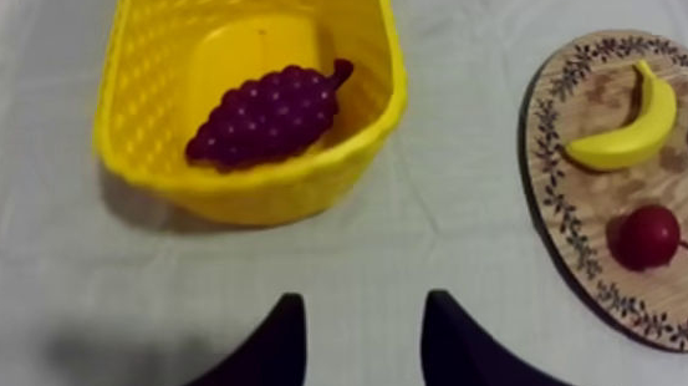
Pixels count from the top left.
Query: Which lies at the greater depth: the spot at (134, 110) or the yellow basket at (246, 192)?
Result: the spot at (134, 110)
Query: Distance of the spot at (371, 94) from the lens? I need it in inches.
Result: 12.7 in
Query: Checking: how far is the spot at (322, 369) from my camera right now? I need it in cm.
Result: 31.2 cm
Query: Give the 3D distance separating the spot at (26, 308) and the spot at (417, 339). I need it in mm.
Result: 311 mm
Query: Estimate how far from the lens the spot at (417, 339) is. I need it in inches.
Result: 12.5 in
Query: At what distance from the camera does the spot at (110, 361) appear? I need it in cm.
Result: 31.0 cm
